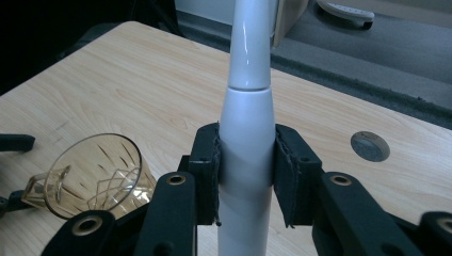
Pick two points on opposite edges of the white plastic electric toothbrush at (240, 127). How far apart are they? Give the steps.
Actual size ≈ 2.1 cm
Endpoints: (219, 127), (274, 128)
Apparent size = sqrt((274 - 219)^2 + (128 - 127)^2) = 55 px
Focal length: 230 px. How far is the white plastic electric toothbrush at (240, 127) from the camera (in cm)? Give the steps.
Distance = focal length * actual size / apparent size = 230 * 2.1 / 55 = 8.8 cm
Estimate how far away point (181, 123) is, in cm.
34.4
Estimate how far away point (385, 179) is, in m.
0.282
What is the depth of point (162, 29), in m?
1.510
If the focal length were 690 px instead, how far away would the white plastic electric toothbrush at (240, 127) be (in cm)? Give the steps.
Distance = focal length * actual size / apparent size = 690 * 2.1 / 55 = 26.3 cm
